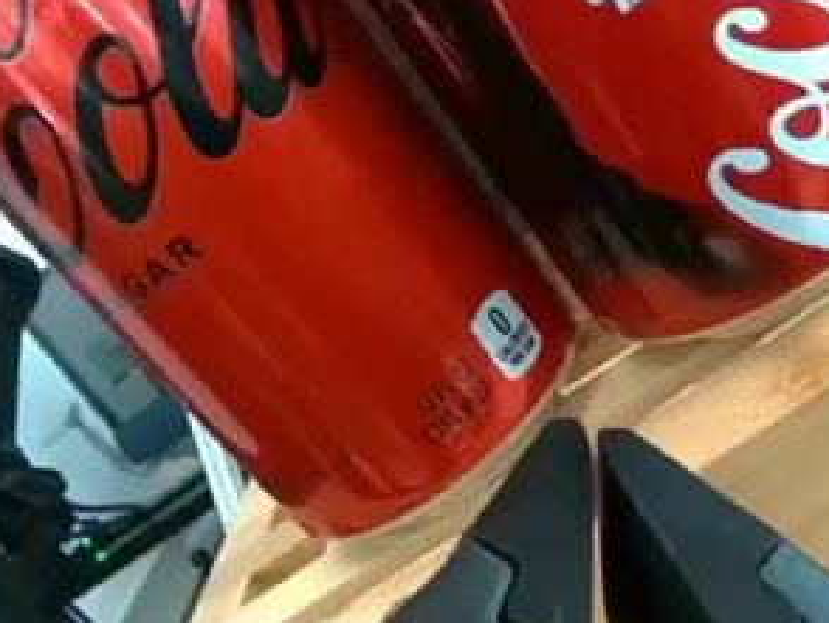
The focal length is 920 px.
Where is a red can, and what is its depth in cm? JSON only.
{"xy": [122, 49], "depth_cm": 12.2}
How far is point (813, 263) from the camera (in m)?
0.131
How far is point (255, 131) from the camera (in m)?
0.128
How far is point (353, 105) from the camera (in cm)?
13.5
